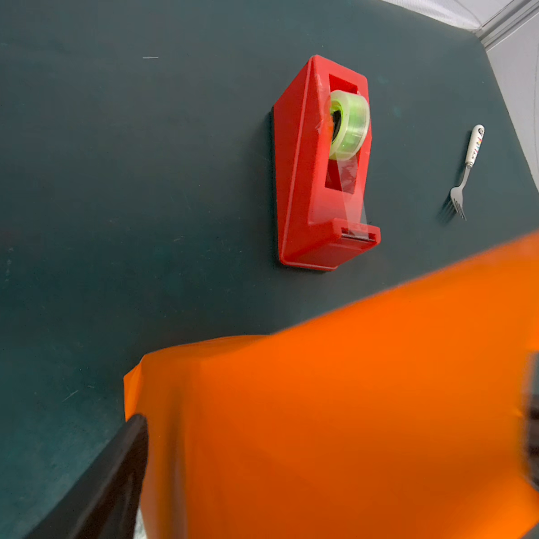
<question>What's the depth of the fork in this frame? A rough figure will do.</question>
<answer>41 cm</answer>
